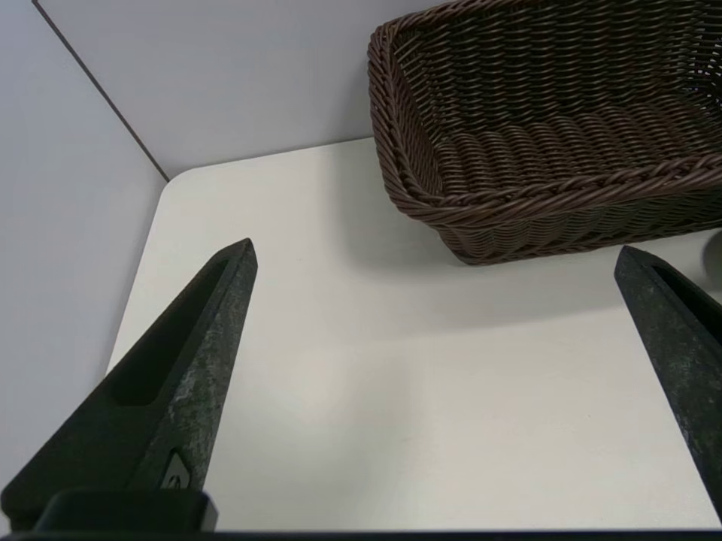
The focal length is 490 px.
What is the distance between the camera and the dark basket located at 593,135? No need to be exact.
37 cm

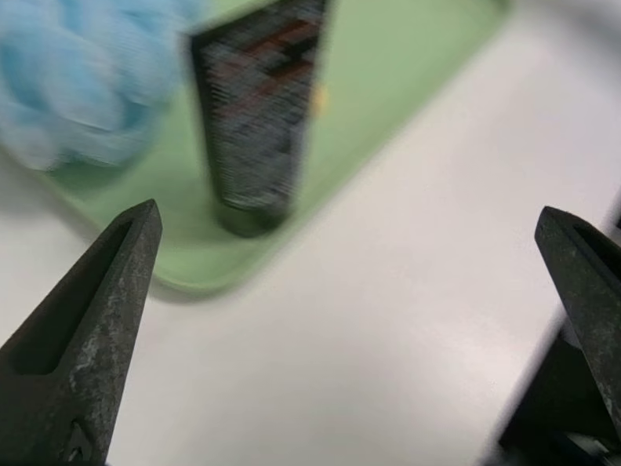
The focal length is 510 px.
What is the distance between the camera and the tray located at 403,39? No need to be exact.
39 cm

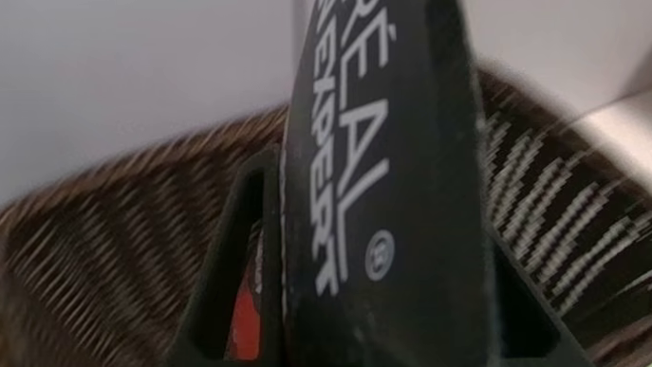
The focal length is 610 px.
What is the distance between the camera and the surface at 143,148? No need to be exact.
31 cm

